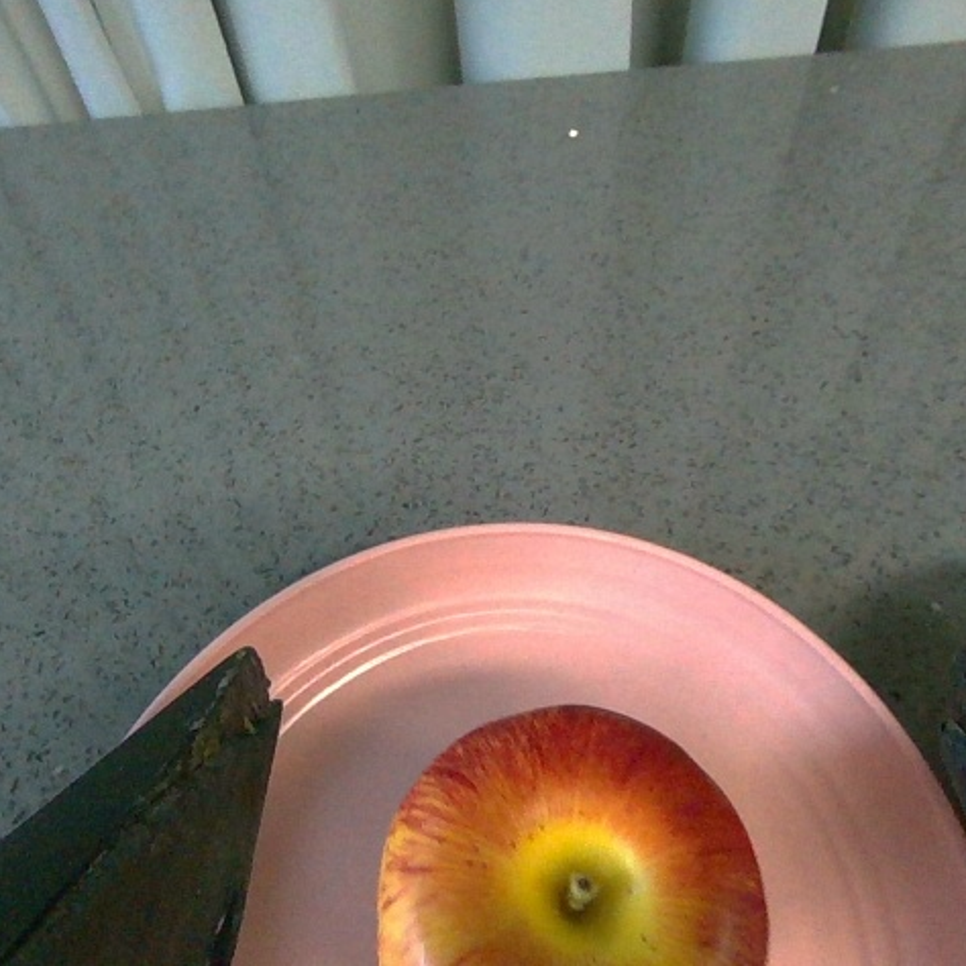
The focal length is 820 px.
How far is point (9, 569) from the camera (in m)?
0.26
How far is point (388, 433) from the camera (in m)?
0.29
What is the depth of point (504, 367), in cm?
31.0
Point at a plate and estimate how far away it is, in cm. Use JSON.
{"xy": [435, 634], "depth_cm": 22.2}
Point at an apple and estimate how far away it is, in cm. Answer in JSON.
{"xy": [563, 838], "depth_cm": 13.6}
